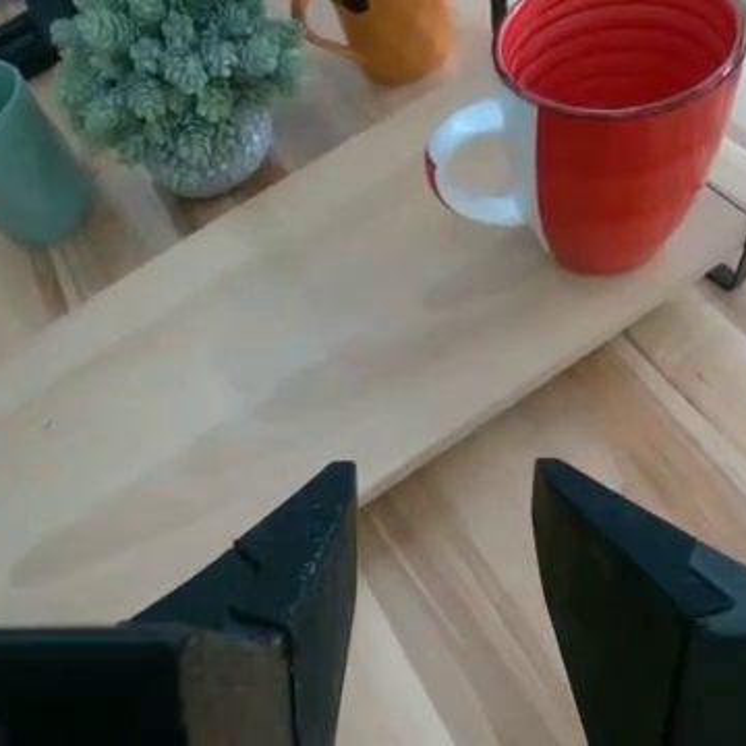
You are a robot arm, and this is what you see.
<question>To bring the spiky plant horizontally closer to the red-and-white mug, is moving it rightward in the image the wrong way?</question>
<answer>no</answer>
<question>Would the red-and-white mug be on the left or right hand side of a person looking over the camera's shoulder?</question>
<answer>right</answer>
